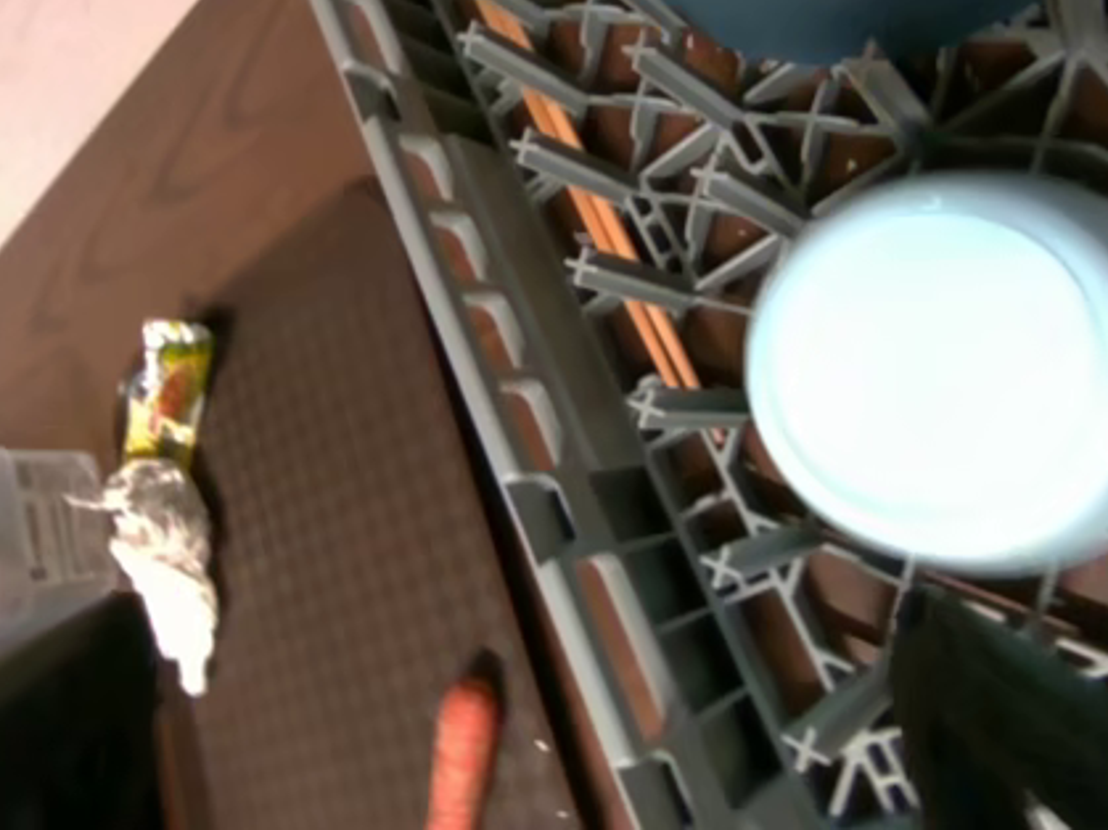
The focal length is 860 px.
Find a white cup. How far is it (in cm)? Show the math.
Position in the image: (985, 352)
Endpoints: (982, 175), (982, 572)
Size in pixels = 572 − 175 = 397 px
Real size ≈ 10.3 cm
Depth = focal length × real size / size in pixels = 860 × 10.3 / 397 = 22.3 cm
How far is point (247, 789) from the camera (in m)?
0.51
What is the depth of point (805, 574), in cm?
32.4
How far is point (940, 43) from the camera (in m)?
0.27
